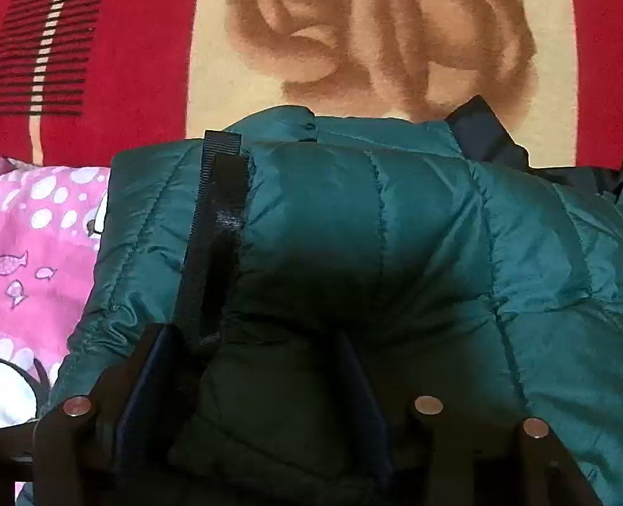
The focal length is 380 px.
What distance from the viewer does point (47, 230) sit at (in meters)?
0.177

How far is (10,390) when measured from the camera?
0.109 meters

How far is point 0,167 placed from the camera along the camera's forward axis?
0.719 ft

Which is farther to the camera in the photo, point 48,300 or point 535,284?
point 48,300

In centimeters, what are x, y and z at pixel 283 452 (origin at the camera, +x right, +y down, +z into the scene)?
(-0.5, 4.9, 8.5)

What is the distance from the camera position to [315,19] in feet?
0.642

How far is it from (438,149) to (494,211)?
75 millimetres

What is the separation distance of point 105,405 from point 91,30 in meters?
0.265

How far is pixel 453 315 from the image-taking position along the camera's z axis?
0.117m

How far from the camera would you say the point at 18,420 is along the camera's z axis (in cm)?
10.3

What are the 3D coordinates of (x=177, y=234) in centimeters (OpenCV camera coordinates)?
(-4.6, -0.6, 12.5)

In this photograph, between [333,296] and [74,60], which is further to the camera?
[74,60]

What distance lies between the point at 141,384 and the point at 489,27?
0.825 feet

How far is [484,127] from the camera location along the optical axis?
18.5 cm

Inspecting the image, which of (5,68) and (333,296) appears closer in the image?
(333,296)

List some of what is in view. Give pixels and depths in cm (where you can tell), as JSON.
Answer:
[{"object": "red-and-cream rose-print blanket", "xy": [379, 4], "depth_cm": 19.0}, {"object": "teal quilted puffer jacket", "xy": [441, 253], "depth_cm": 11.6}, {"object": "black zipper strip", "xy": [215, 215]}]

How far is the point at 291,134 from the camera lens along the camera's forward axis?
179 mm

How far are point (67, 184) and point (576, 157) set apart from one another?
1.083ft
